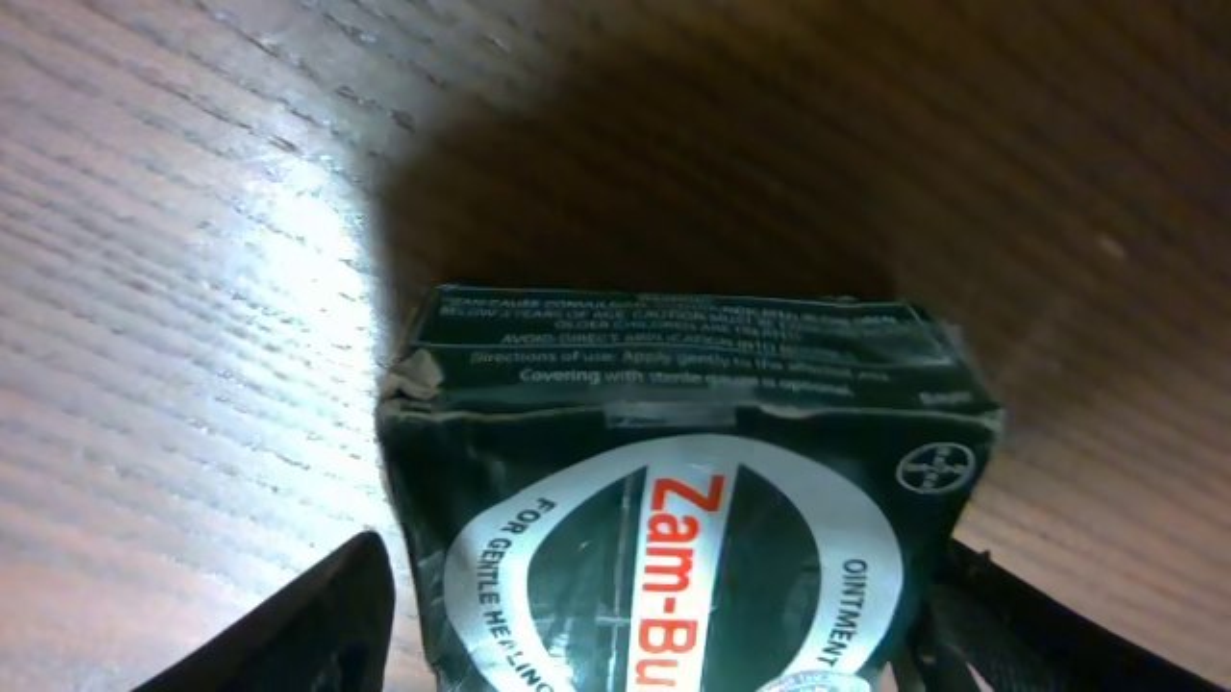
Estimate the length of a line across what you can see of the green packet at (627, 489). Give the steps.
Actual span ≈ 6.0 cm
Opposite edges: (391, 489), (970, 489)
Apparent span = 970 − 391 = 579 px
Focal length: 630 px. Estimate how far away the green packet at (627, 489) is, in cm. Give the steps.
Distance from the camera = focal length × actual span ÷ apparent span = 630 × 6.0 ÷ 579 = 6.5 cm
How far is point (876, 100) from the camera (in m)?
0.070
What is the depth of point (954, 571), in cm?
7.2
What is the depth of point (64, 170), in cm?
7.2
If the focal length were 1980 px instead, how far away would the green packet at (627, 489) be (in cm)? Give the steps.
Distance from the camera = focal length × actual span ÷ apparent span = 1980 × 6.0 ÷ 579 = 20.5 cm
